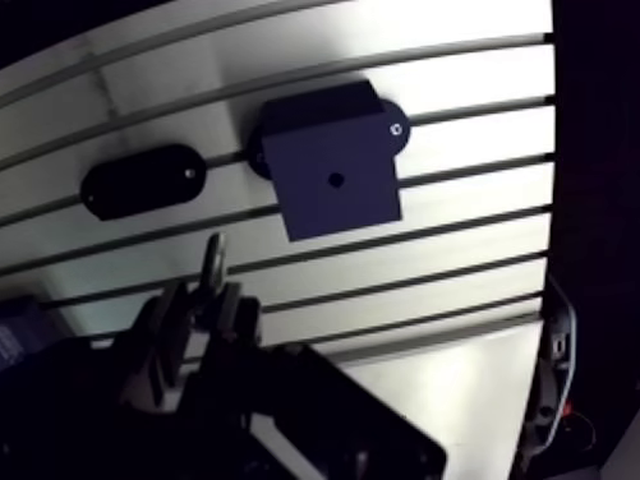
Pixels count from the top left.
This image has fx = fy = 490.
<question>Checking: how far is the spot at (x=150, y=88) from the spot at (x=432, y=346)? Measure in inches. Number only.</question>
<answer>13.7</answer>
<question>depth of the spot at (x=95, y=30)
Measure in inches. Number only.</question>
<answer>11.5</answer>
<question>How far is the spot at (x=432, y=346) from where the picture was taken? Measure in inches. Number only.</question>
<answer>18.5</answer>
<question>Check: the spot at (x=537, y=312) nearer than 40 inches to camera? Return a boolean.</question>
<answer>True</answer>
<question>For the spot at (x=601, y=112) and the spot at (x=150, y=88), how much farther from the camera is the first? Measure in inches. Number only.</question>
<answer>40.1</answer>
